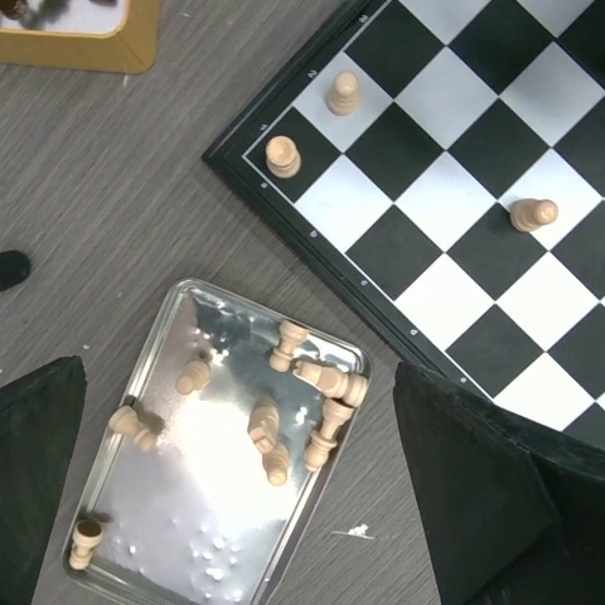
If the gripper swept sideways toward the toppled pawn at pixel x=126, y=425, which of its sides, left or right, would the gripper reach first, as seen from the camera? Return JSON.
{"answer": "right"}
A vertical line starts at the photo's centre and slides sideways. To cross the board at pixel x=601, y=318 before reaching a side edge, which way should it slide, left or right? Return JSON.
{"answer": "right"}
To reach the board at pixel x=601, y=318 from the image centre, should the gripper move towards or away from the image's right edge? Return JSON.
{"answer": "towards"}
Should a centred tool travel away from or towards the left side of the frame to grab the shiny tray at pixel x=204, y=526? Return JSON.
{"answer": "towards"}
